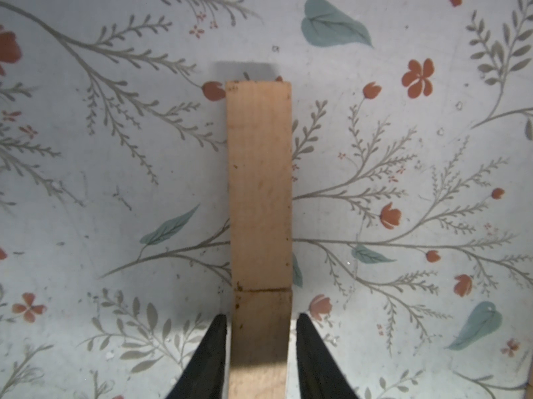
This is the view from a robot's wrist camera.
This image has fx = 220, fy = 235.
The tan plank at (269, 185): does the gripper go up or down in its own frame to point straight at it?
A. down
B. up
B.
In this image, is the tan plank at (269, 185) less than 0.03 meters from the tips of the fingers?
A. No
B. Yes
A.
